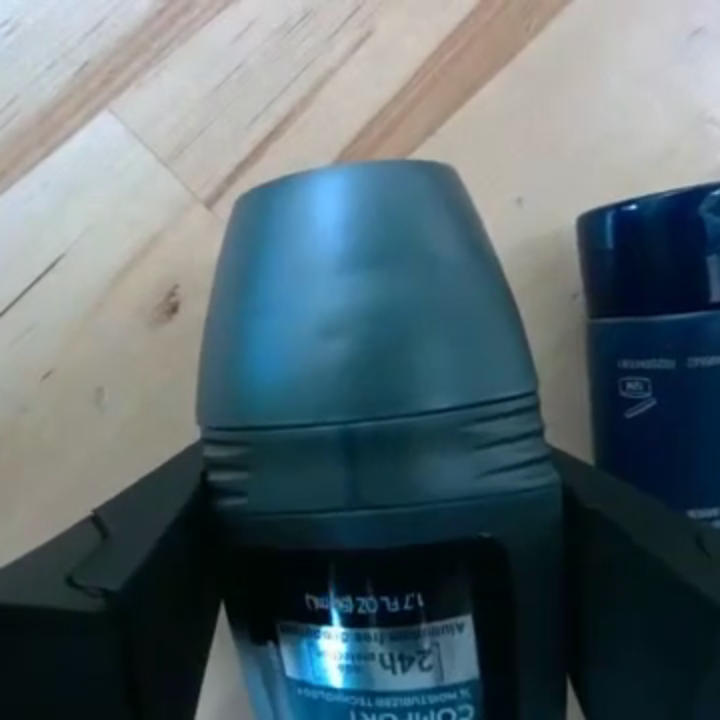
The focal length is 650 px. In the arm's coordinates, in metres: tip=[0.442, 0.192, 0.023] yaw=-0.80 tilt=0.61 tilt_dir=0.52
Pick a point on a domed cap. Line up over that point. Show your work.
Domed cap: at (365, 301)
Where the gripper would land: (375, 478)
Offset right in the image ≈ -0.011 m
Offset up in the image ≈ 0.018 m
Image right, in the arm's axes = (cos(yaw), sin(yaw)) = (cos(-0.80), sin(-0.80)) = (0.697, -0.717)
Image up, in the arm's axes = (-sin(yaw), cos(yaw)) = (0.717, 0.697)
Move = offset right × image right + offset up × image up = -0.011 × (0.697, -0.717) + 0.018 × (0.717, 0.697) = (0.005, 0.020) m
Target = tip + move = (0.442, 0.192) + (0.005, 0.020) = (0.447, 0.212) m
Distance to move = √(0.005² + 0.020²) = 0.021 m
Lined up already (within 0.02 m)? 0.021 ≥ 0.02, so no
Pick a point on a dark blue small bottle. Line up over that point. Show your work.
Dark blue small bottle: at (693, 371)
Where the gripper would land: (375, 478)
Offset right in the image ≈ 0.039 m
Offset up in the image ≈ 0.013 m
Image right, in the arm's axes = (cos(yaw), sin(yaw)) = (cos(-0.80), sin(-0.80)) = (0.697, -0.717)
Image up, in the arm's axes = (-sin(yaw), cos(yaw)) = (0.717, 0.697)
Move = offset right × image right + offset up × image up = 0.039 × (0.697, -0.717) + 0.013 × (0.717, 0.697) = (0.037, -0.019) m
Target = tip + move = (0.442, 0.192) + (0.037, -0.019) = (0.479, 0.173) m
Distance to move = √(0.037² + (-0.019)²) = 0.042 m
Lined up already (within 0.02 m)? 0.042 ≥ 0.02, so no
